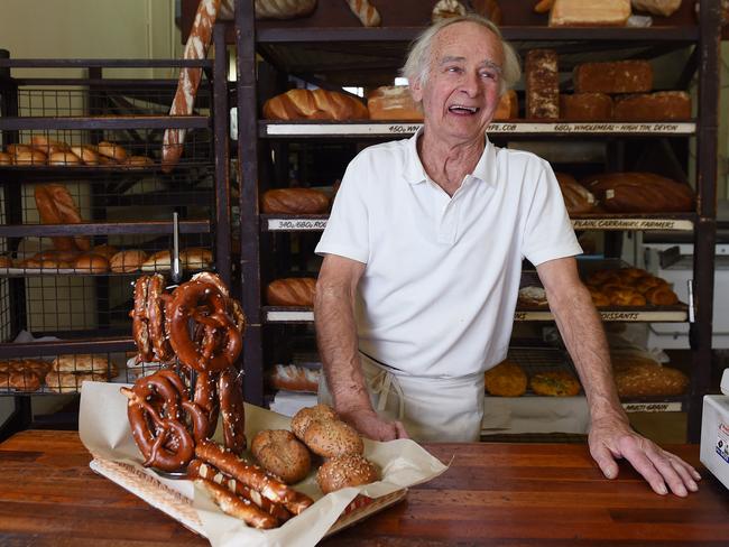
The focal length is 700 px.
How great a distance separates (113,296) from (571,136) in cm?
288

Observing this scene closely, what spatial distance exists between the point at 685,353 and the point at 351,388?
15.5ft

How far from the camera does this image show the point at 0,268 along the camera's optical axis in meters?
2.67

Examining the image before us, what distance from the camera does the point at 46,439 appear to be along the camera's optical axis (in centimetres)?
131

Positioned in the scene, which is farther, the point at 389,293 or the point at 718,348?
the point at 718,348

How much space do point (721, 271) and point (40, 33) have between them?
4.25m

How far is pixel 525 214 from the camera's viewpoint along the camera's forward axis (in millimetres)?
1780

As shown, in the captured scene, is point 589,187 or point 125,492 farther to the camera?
point 589,187

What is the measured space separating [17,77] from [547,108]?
7.49ft

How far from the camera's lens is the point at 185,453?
40.6 inches

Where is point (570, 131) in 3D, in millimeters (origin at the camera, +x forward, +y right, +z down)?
(2693, 791, -545)

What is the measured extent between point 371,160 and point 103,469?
1.02 meters

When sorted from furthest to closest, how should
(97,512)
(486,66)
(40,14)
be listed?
(40,14) > (486,66) > (97,512)

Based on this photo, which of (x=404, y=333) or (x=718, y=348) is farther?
(x=718, y=348)

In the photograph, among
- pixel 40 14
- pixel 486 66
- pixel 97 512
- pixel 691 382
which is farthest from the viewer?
pixel 40 14

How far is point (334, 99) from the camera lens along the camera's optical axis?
2.75 m

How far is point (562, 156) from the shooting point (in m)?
4.70

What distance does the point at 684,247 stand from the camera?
15.1 feet

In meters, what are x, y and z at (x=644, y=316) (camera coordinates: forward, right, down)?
(2.75, 1.10, 0.17)

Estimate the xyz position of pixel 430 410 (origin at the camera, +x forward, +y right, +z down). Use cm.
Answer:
(180, 17, 35)

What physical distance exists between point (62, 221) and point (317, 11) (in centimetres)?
142

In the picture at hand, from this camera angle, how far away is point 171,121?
8.55 feet

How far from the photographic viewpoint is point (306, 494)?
3.34 feet
